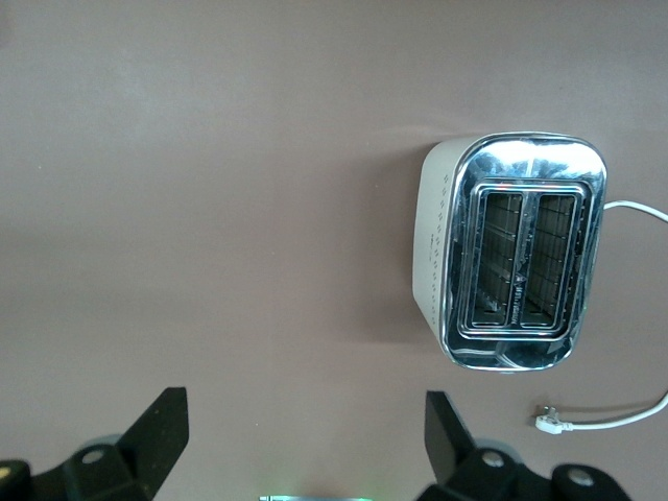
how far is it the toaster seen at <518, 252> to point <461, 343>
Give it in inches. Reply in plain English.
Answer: Taking depth into account, the toaster seen at <518, 252> and point <461, 343> are 4.4 inches apart.
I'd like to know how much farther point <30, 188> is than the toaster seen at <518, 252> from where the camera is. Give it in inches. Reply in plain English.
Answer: From the camera, point <30, 188> is more distant than the toaster seen at <518, 252> by 5.9 inches.
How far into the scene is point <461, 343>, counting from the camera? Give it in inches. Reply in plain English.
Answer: The estimated depth of point <461, 343> from the camera is 16.8 inches.
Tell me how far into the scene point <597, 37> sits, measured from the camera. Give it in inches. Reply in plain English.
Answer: The depth of point <597, 37> is 20.5 inches.
